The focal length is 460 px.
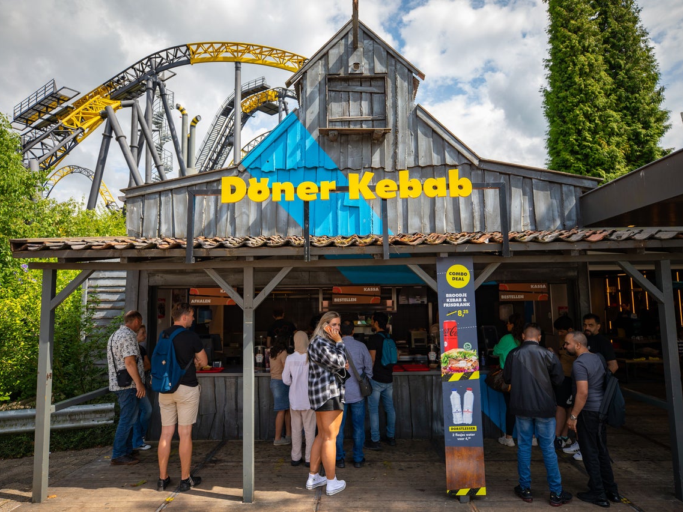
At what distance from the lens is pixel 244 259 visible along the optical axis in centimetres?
546

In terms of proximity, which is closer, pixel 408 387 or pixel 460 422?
pixel 460 422

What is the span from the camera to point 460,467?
503 centimetres

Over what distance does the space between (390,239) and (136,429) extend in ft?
15.1

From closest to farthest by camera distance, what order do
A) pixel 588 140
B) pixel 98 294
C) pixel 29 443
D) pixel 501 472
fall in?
pixel 501 472 < pixel 29 443 < pixel 98 294 < pixel 588 140

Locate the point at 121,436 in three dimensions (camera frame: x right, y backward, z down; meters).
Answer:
(-2.97, -6.13, 2.44)

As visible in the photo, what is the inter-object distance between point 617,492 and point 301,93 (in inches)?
298

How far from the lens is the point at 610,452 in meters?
6.46

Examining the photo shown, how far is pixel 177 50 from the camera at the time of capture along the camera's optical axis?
2223cm

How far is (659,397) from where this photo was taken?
10064 millimetres

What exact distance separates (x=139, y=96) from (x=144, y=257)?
21.2 m

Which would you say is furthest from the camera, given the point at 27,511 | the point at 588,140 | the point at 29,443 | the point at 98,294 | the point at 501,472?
the point at 588,140

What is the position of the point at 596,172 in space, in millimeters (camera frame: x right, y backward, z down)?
(9855, -17641, -3223)

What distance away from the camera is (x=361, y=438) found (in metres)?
6.00

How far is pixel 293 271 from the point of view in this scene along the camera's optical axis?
26.2 feet

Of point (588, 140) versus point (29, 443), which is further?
point (588, 140)

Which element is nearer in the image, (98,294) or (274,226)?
(274,226)

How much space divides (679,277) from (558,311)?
6.82 meters

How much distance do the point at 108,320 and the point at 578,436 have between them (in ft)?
30.6

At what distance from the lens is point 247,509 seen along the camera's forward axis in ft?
15.7

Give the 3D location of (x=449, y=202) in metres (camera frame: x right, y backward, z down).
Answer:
(1.92, -8.13, -0.95)

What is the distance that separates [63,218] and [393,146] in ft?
45.9

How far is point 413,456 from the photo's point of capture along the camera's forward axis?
6.41 meters
